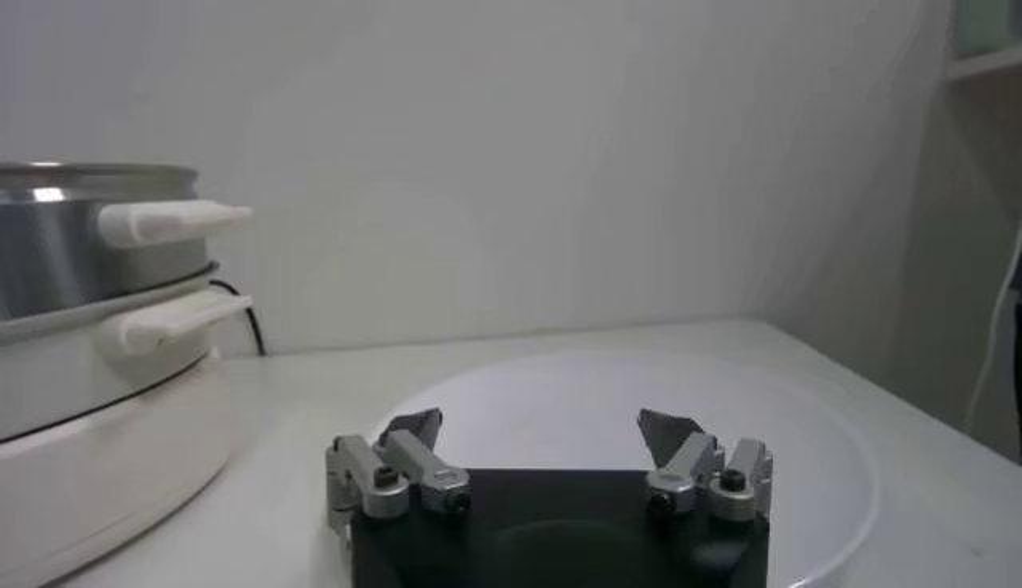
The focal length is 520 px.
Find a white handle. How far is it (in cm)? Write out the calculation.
Position in the image: (144, 222)
Endpoints: (98, 227), (244, 218)
Size in the image = √((244 − 98)² + (227 − 218)²) = 146 px
True size ≈ 8.5 cm
Distance = focal length × true size / size in the image = 520 × 8.5 / 146 = 30.3 cm
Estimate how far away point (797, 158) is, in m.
0.64
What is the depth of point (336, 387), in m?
0.55
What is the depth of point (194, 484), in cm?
34.8
